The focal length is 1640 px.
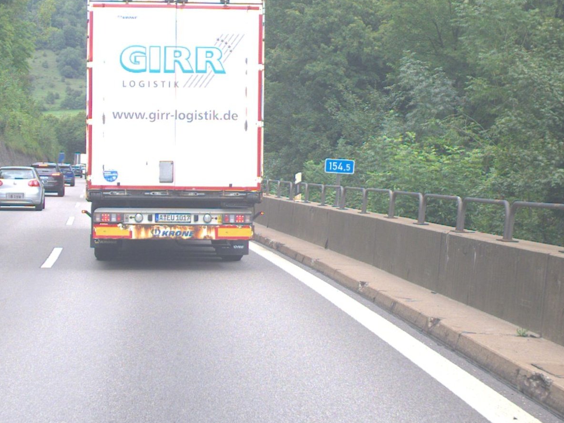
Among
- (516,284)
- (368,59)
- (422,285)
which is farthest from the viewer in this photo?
(368,59)

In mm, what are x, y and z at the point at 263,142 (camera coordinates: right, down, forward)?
(-255, -957, 22923)

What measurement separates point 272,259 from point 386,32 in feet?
119

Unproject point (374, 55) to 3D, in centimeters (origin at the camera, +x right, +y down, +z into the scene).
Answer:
(417, -696, 7371)

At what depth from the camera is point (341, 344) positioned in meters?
14.3

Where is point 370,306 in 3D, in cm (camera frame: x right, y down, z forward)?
(96, 104, 1799)

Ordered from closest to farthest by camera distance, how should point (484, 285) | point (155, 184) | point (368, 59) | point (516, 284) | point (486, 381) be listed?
point (486, 381) < point (516, 284) < point (484, 285) < point (155, 184) < point (368, 59)

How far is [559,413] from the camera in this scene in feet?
34.4

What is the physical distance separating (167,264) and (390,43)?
4956 cm

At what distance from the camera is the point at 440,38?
59.1 meters

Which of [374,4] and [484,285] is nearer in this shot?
[484,285]

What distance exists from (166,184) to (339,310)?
594 centimetres

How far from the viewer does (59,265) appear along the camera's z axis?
2432cm

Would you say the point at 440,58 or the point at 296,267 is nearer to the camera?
the point at 296,267

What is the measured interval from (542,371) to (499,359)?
123 centimetres

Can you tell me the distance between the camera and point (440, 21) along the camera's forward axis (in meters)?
62.8

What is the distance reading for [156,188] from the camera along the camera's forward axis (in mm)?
22802

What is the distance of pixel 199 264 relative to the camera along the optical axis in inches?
982

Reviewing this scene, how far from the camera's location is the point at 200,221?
914 inches

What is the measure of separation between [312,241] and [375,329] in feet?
47.0

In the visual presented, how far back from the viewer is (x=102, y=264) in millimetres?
24615

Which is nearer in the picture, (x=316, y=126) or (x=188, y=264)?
(x=188, y=264)

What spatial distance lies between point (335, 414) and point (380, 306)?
25.9ft
